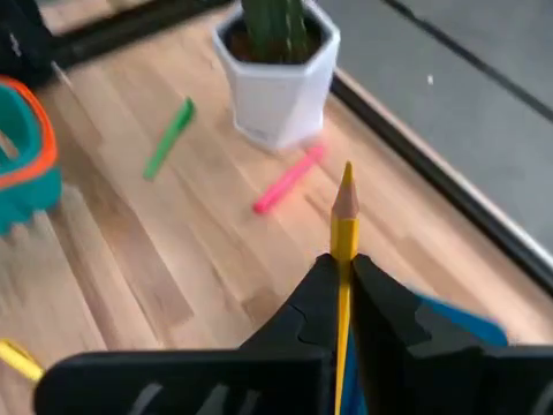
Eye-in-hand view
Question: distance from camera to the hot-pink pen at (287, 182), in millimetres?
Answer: Around 473 millimetres

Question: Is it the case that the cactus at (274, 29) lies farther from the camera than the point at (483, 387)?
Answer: Yes

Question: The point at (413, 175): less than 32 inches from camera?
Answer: Yes

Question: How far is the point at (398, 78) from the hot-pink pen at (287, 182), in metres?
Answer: Around 1.616 metres

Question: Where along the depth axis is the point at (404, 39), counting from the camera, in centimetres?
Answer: Around 198.9 centimetres

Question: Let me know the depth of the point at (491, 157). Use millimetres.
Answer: Around 1565 millimetres

